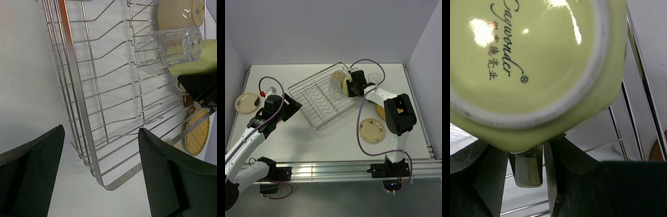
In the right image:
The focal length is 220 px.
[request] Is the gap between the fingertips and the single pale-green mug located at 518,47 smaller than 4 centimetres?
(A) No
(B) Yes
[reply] A
